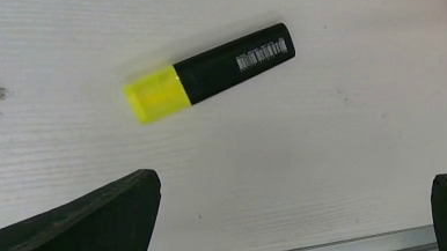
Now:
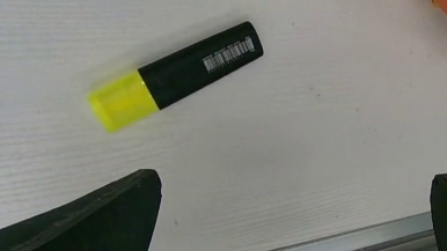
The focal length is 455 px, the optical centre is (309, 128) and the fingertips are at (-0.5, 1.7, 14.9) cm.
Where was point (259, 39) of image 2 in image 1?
[292, 41]
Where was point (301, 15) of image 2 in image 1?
[334, 18]
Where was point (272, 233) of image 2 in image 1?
[293, 232]
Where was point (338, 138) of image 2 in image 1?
[363, 142]
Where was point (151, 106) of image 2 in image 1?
[184, 101]
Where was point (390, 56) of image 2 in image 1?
[422, 60]
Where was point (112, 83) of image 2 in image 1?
[149, 77]
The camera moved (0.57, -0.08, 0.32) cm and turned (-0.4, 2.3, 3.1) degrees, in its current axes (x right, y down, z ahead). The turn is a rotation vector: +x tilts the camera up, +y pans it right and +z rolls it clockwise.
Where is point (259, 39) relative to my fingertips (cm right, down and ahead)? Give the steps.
Match in image 1: (292, 41)
Lens distortion: small
With the camera's turn undone = (292, 41) rotated by (0.4, -2.3, -3.1) degrees = (269, 39)
Shift in x = 269 − 259 = 10 px
Pixels from centre = 269 − 309 = -40 px
Depth = (focal length × move right − pixels from centre × move ahead) / shift = (455 × 0.57 − (-40) × 0.32) / 10 = (259.35 − (-12.8)) / 10 = 272.15 / 10 = 27.2 cm
Right of the camera = (x − centre x) × depth / focal length = (259 − 309) × 27.2 / 455 = -3.0 cm
Down from the camera = (y − centre y) × depth / focal length = (39 − 128) × 27.2 / 455 = -5.3 cm
From the fingertips = (right, down, depth) − fingertips = (-3.0, -5.3, 27.2) − (-0.5, 1.7, 14.9) = (-2.5, -7.0, 12.3) cm
Between the fingers? no
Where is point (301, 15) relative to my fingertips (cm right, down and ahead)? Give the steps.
Match in image 1: (334, 18)
Lens distortion: small
With the camera's turn undone = (334, 18) rotated by (0.4, -2.3, -3.1) degrees = (310, 14)
Shift in x = 310 − 301 = 9 px, too small to triangulate
Estimated depth ≈ 29.6 cm
Right of the camera = (x − centre x) × depth / focal length = (301 − 309) × 29.6 / 455 = -0.5 cm
Down from the camera = (y − centre y) × depth / focal length = (15 − 128) × 29.6 / 455 = -7.4 cm
From the fingertips = (right, down, depth) − fingertips = (-0.5, -7.4, 29.6) − (-0.5, 1.7, 14.9) = (0.0, -9.1, 14.7) cm
Between the fingers? no
